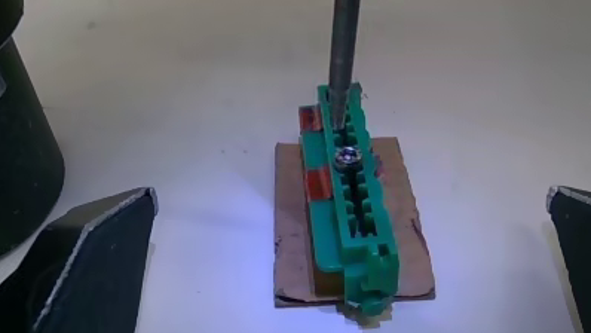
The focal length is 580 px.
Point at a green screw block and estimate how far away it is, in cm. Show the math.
Location: (354, 235)
Edges: (309, 207), (382, 195)
Span in pixels = √((382 − 309)² + (207 − 195)²) = 74 px
Physical span ≈ 1.3 cm
Depth = focal length × physical span / span in pixels = 580 × 1.3 / 74 = 10.2 cm
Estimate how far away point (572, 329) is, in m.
0.094
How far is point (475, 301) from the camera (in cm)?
9.8
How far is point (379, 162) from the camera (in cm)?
11.6
